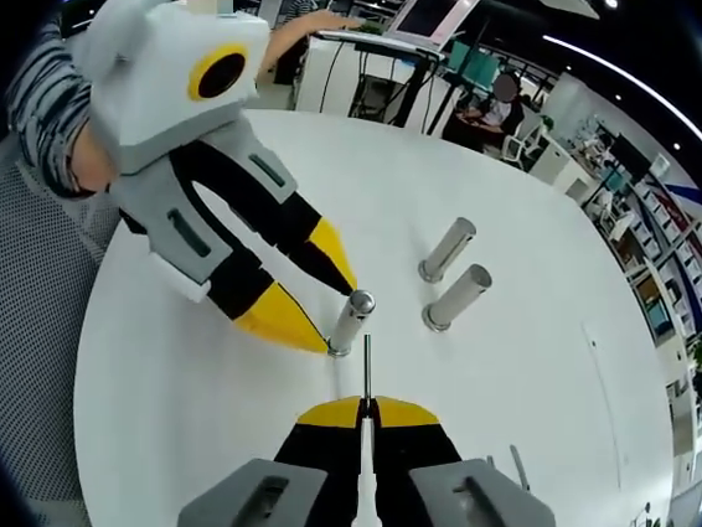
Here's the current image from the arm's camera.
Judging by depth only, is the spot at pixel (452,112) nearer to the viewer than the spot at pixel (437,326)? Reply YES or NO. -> NO
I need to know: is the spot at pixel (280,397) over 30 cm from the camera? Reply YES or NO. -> NO
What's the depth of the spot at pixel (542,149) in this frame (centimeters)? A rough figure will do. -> 246
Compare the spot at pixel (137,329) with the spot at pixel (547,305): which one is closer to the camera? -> spot at pixel (137,329)
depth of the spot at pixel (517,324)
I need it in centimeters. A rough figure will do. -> 23
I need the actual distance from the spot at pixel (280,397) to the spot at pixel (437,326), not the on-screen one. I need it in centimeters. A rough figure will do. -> 13
